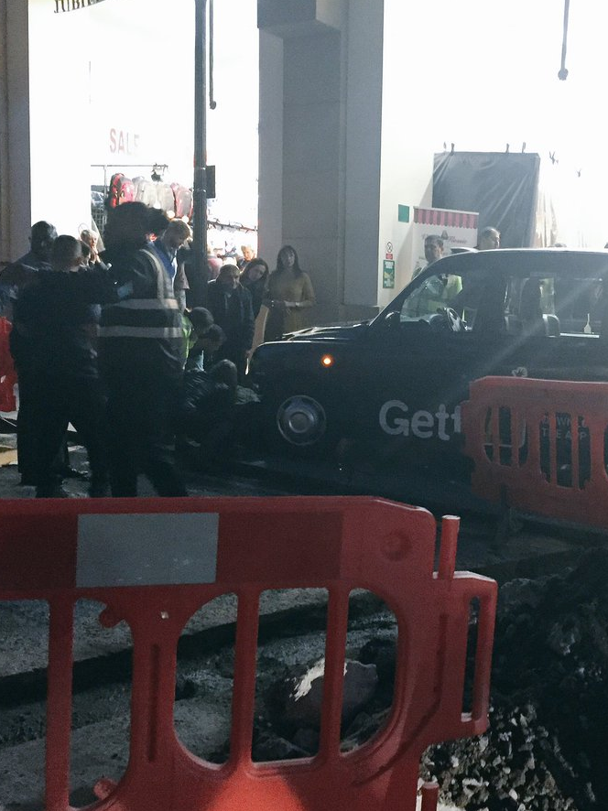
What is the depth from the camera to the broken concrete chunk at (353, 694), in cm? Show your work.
Edge pixels: (288, 694), (374, 694)
True size across the view ≈ 27.1 cm
Size in pixels = 374 - 288 = 86 px
Focal length ≈ 1000 px
Depth = focal length × true size / size in pixels = 1000 × 27.1 / 86 = 315.1 cm
